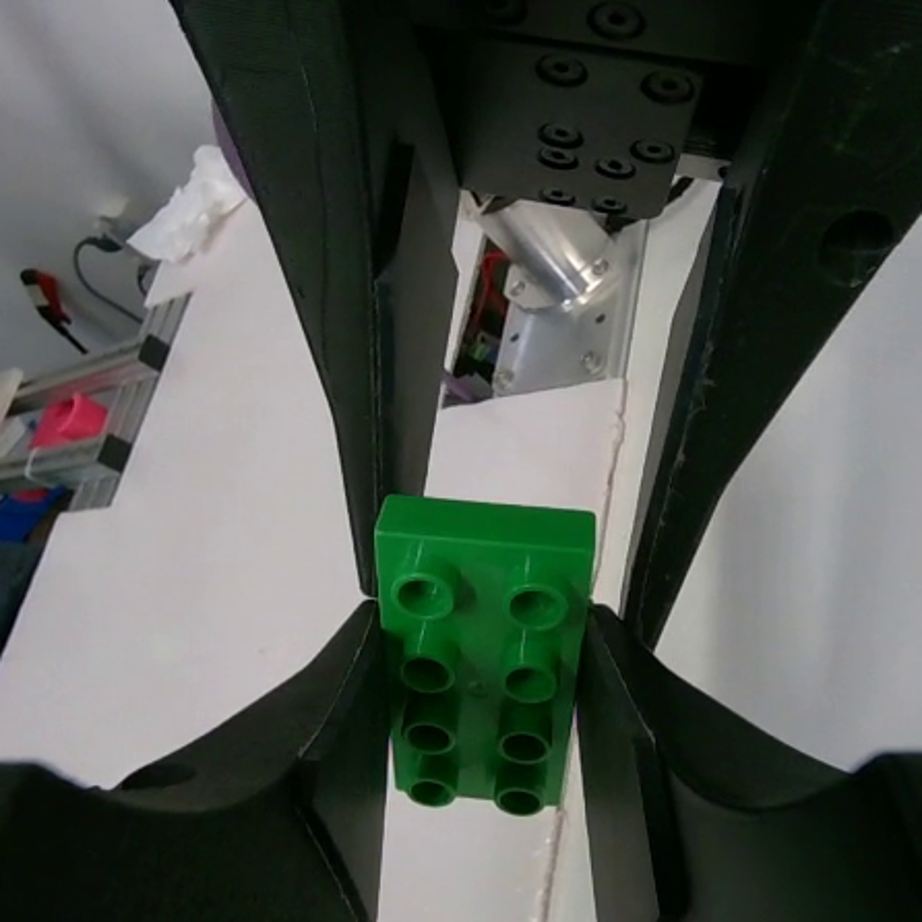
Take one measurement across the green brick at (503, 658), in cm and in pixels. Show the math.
Real span ≈ 2.9 cm
Opposite edges: (391, 649), (577, 664)
Span in the image = sqrt((577 - 391)^2 + (664 - 649)^2) = 187 px
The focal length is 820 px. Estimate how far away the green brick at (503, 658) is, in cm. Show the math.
Depth = focal length * real span / span in the image = 820 * 2.9 / 187 = 12.7 cm
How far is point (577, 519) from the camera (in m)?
0.119
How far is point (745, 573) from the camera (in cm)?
36.2
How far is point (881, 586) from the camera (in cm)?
32.7
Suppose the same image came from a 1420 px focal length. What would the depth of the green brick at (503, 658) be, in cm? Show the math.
Depth = focal length * real span / span in the image = 1420 * 2.9 / 187 = 22.0 cm
